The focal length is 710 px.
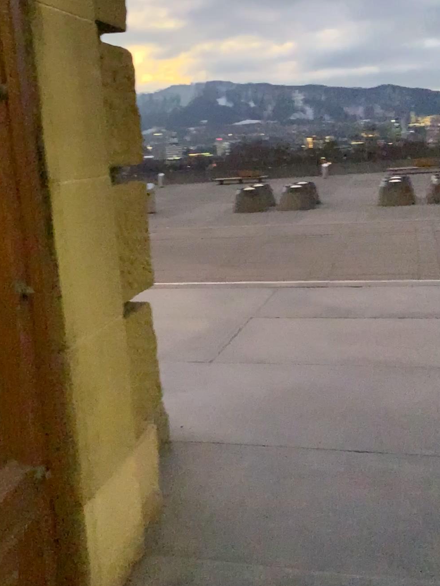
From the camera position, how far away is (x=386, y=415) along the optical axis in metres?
3.97

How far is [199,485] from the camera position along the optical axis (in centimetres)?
331

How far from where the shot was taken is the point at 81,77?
2246mm

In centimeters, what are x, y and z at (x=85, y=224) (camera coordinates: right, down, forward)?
(-44, -22, 230)

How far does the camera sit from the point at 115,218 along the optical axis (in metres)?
2.55

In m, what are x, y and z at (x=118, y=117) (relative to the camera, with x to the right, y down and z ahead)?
(-0.37, -0.64, 2.58)

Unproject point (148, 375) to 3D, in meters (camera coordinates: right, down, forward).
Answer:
(-0.30, 0.34, 2.97)

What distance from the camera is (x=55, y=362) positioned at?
6.77ft

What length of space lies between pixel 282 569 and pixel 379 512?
57cm

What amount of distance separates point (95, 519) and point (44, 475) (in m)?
0.42

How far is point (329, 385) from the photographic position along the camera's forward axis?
4480 mm

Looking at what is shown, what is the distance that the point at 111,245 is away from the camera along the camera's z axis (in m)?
2.52

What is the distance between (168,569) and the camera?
2654 mm

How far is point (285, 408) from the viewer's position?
4158mm
